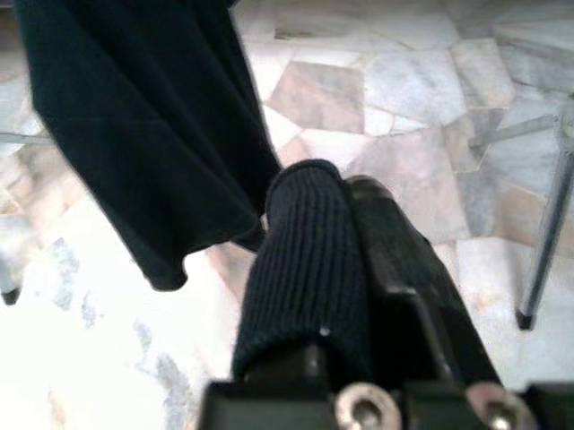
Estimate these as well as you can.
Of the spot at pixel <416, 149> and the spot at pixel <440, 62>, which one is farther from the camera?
spot at pixel <440, 62>
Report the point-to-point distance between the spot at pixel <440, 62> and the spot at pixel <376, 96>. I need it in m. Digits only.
0.237
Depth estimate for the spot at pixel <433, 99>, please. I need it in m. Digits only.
1.013
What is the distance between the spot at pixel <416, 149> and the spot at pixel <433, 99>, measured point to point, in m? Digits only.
0.186
